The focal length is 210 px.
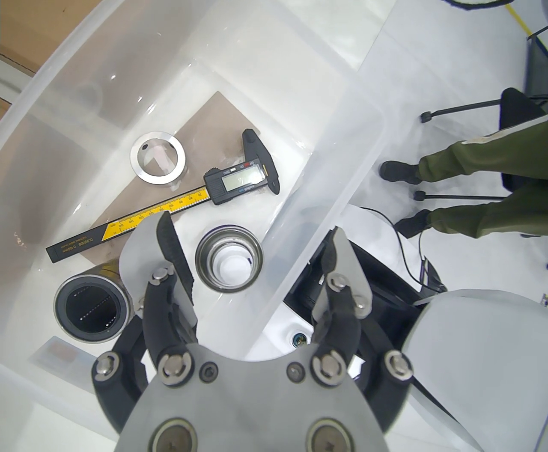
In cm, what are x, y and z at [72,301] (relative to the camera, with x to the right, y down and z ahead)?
(-12.9, 5.1, 13.4)

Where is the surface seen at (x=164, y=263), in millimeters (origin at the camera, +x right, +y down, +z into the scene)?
(-46, 17, 99)

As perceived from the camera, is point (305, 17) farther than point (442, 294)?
No

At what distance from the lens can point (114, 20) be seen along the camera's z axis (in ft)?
0.367

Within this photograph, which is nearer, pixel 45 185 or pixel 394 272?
pixel 45 185

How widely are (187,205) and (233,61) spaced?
0.164 m

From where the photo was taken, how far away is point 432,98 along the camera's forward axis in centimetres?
114.0

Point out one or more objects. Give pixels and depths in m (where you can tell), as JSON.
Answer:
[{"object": "clear plastic bin", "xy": [343, 140]}, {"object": "flat steel ring", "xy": [158, 156]}, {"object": "white core", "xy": [230, 259]}, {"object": "larger black-bored cylinder", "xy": [93, 308], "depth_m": 0.143}]

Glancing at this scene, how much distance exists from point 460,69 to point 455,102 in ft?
0.863

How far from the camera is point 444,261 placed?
1.195 meters

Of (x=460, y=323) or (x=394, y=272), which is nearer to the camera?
(x=460, y=323)

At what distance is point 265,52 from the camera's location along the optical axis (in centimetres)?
22.0

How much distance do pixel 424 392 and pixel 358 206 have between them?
2.972 ft

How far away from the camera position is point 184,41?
194mm

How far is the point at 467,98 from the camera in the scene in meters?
1.201

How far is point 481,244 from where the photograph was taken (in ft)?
4.151

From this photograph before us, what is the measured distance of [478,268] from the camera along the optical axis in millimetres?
1270

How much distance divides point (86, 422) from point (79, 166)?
187 mm
